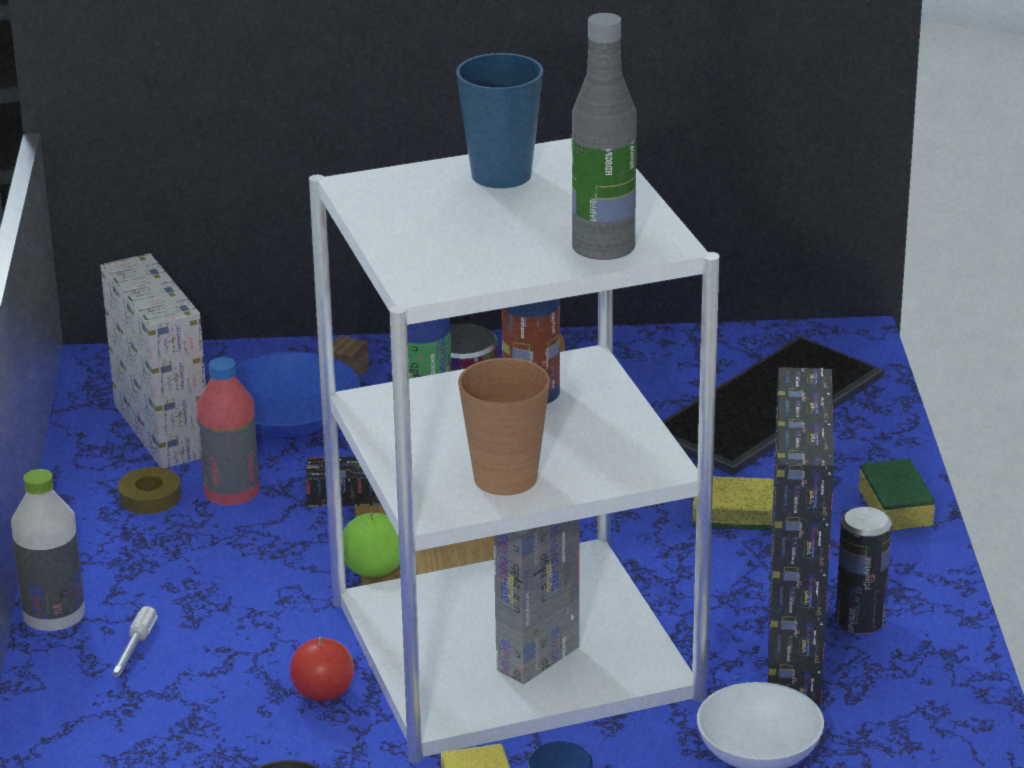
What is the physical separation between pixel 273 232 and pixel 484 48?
1.181 ft

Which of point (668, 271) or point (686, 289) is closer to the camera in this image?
point (668, 271)

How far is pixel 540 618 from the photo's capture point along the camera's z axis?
9.314 feet

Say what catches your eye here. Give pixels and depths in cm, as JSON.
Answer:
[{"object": "cup", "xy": [504, 422], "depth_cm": 265.4}]

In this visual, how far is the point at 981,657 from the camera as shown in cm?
291.8

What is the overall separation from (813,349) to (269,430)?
69.5cm

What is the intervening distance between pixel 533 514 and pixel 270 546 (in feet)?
1.729

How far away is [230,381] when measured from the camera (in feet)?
10.285

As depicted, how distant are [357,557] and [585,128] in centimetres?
68.8

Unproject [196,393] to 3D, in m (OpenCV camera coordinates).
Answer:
(-0.369, 0.011, 3.233)

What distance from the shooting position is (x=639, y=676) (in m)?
2.868

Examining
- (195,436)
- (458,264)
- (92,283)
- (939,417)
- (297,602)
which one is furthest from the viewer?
(939,417)

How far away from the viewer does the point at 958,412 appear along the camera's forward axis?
469.0cm

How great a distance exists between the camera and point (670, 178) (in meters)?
3.443

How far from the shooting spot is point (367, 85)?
3.360 metres

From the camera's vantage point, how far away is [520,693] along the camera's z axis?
2.845 m

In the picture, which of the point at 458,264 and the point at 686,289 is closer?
the point at 458,264

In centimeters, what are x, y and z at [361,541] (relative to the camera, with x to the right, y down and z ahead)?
(-16.5, 17.2, 302.1)
